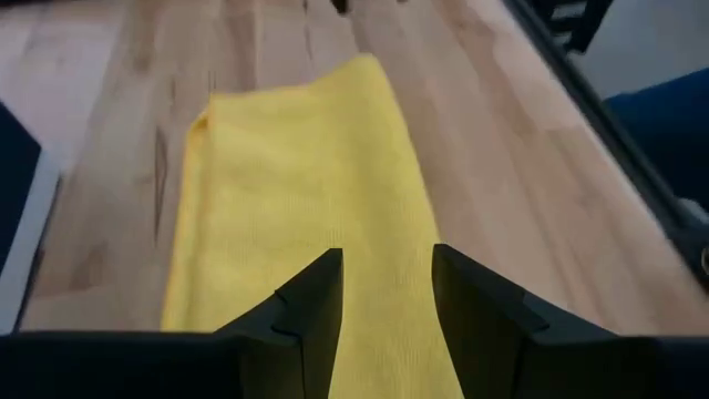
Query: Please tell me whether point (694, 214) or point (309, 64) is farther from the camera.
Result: point (309, 64)
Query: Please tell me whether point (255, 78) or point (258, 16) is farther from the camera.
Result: point (258, 16)
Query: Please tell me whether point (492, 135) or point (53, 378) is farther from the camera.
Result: point (492, 135)
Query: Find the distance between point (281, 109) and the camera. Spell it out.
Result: twenty-seven centimetres
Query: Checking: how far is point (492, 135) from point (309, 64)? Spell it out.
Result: sixteen centimetres
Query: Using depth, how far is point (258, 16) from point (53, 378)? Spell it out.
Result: thirty-eight centimetres
